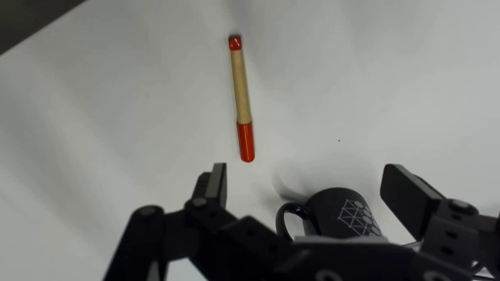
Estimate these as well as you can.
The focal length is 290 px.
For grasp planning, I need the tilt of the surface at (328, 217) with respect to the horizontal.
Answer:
90°.
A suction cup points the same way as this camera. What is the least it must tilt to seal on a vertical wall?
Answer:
61°.
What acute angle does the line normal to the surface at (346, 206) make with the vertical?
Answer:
88°.
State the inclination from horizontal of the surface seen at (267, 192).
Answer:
0°.
